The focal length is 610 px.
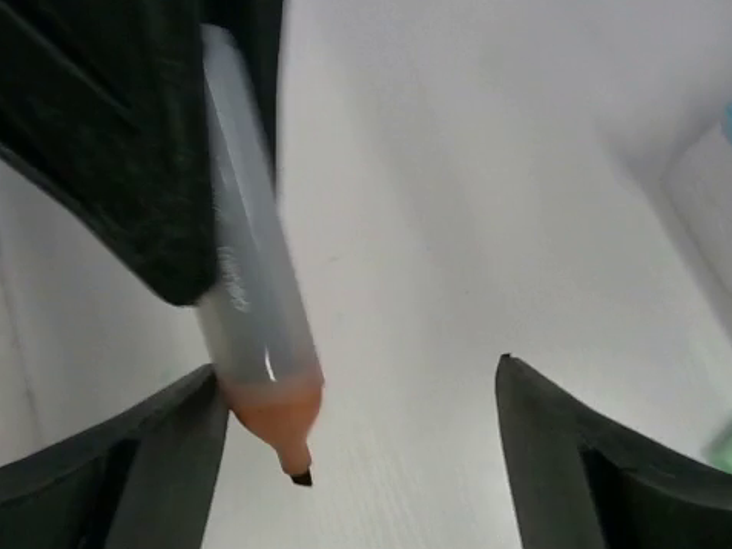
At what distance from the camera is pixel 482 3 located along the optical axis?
42.1 cm

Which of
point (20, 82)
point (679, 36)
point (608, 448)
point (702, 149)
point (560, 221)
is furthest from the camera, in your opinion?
point (679, 36)

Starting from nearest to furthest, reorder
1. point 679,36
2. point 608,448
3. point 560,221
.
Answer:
point 608,448
point 560,221
point 679,36

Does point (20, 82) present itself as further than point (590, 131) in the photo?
No

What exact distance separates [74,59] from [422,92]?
0.315 m

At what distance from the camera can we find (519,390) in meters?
0.120

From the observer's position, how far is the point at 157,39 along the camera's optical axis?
105mm

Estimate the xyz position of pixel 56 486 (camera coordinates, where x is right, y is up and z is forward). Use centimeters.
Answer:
(-3.8, -2.6, 7.4)

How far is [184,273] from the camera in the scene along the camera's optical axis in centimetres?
12.3

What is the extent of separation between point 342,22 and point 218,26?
30.9 cm

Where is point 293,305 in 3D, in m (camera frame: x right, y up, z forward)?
(-0.016, -0.007, 0.136)

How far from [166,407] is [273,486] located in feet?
0.809

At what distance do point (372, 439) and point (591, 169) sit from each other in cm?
22.0

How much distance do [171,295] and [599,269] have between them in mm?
306

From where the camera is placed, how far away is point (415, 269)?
14.59 inches

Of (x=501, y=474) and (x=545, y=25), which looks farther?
(x=545, y=25)

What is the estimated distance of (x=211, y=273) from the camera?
4.97 inches

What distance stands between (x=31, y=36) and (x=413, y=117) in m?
0.307

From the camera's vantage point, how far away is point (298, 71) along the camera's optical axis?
1.332ft

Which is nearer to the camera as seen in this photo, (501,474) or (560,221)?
(501,474)

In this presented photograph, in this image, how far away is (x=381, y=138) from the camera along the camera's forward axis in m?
0.393

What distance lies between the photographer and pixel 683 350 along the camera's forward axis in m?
0.357

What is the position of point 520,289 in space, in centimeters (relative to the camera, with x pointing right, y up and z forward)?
(9.4, -0.9, 36.7)
